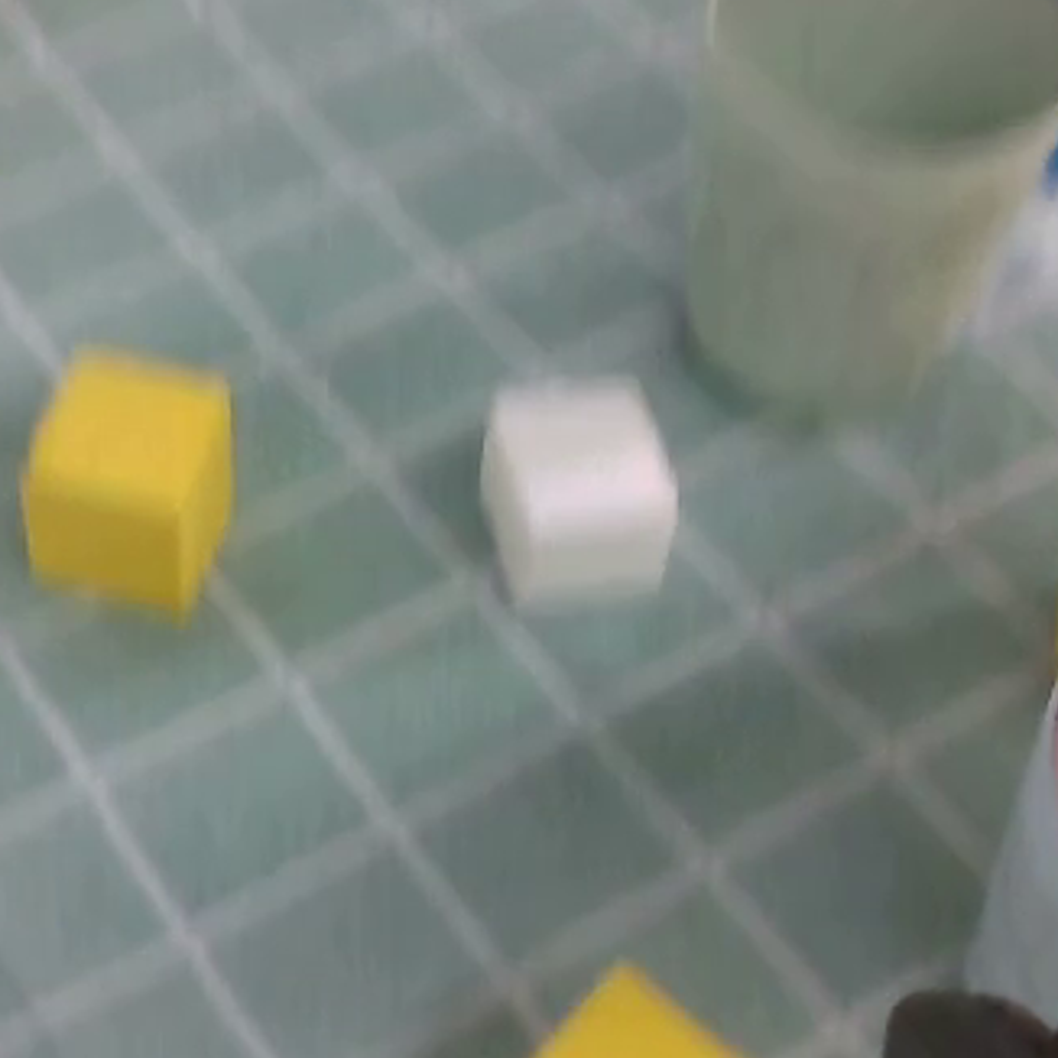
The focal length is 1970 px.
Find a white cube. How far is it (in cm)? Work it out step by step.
Position in the image: (576, 478)
Opposite edges: (570, 383), (587, 597)
Apparent span = sqrt((587 - 570)^2 + (597 - 383)^2) = 215 px
Real span ≈ 4.7 cm
Depth = focal length * real span / apparent span = 1970 * 4.7 / 215 = 43.1 cm
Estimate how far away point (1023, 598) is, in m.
0.443
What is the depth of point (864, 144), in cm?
46.7
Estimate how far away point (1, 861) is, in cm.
40.2
